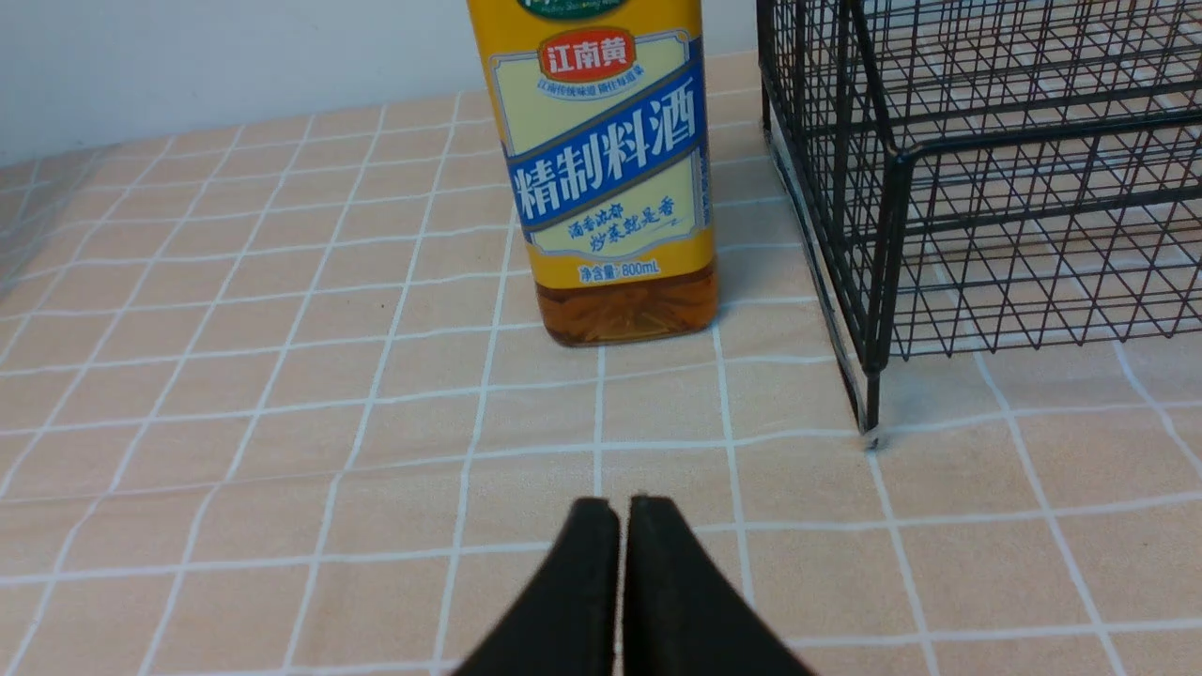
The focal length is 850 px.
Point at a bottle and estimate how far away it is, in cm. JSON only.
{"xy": [594, 62], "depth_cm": 27.8}
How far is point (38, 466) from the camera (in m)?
0.342
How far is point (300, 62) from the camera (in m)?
0.559
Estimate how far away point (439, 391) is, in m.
0.346
